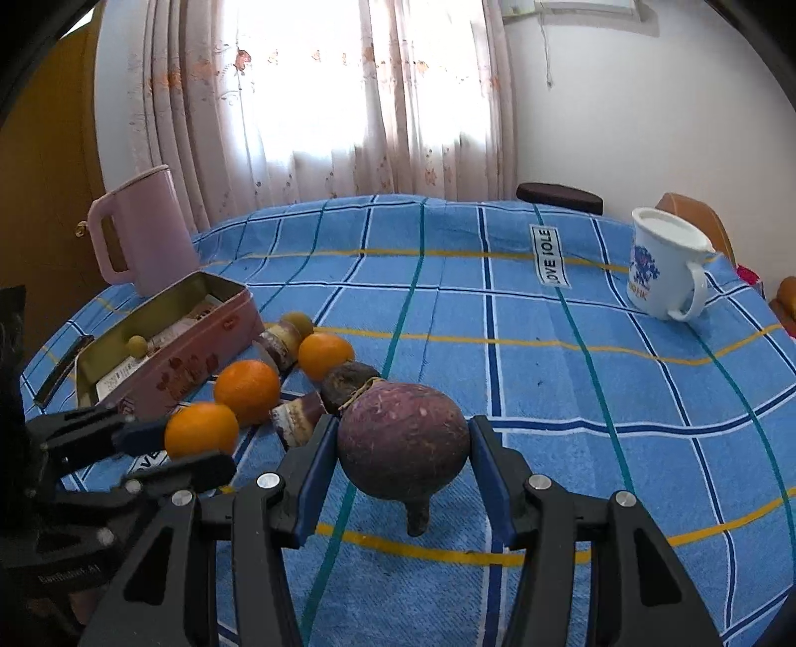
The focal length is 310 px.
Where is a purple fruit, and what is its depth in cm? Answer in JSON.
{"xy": [403, 441], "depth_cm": 9.4}
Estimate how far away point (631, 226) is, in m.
0.31
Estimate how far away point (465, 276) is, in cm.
31.6
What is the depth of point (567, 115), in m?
1.54
